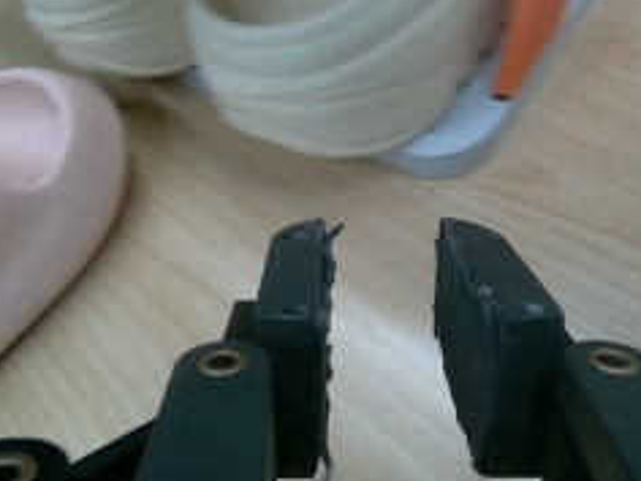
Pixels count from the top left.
Which has the larger depth value, the cream slippers at x=359, y=6 or point x=150, y=226?
Point x=150, y=226
Range to point x=63, y=313 in meters?
0.21 m
Report the depth value at point x=248, y=294. Measure in meters.
0.20 m
I want to know how far the cream slippers at x=359, y=6 is from point x=63, y=313. Measure in meters.
0.15 m
